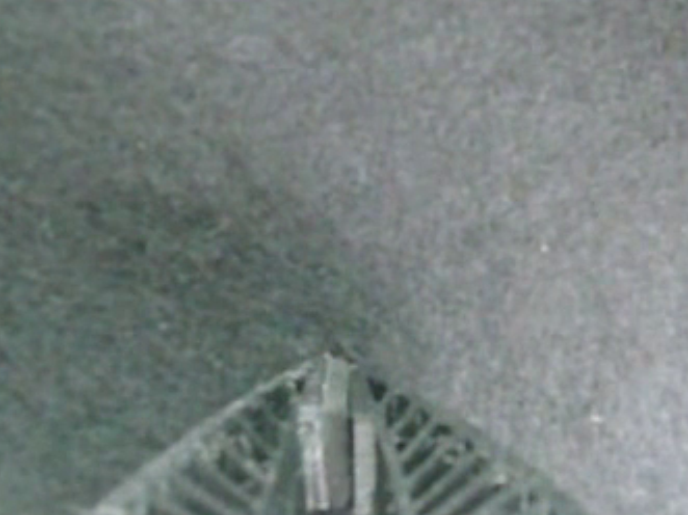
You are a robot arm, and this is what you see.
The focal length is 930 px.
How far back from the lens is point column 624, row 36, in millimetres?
about 171 millimetres
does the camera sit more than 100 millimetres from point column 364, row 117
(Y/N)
Y
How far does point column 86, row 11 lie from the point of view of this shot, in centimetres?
about 16.6 centimetres
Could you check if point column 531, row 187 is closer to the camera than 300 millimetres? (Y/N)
Y
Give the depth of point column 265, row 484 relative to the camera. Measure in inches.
about 4.3 inches
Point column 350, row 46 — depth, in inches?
about 6.7 inches
